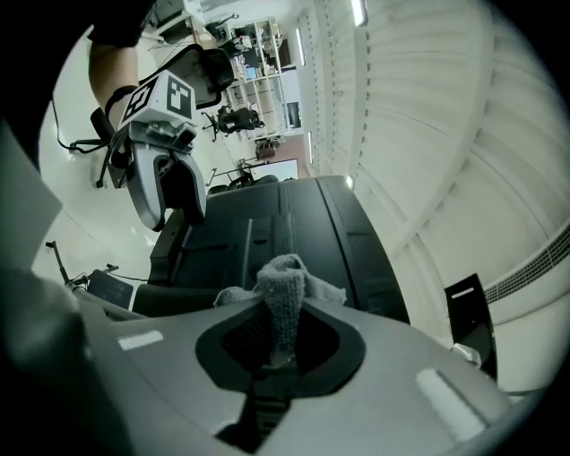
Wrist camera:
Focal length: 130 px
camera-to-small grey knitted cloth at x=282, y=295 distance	80 mm
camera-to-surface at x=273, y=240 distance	236 mm
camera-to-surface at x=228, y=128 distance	2332 mm
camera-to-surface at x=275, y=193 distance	459 mm
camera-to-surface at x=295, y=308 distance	80 mm
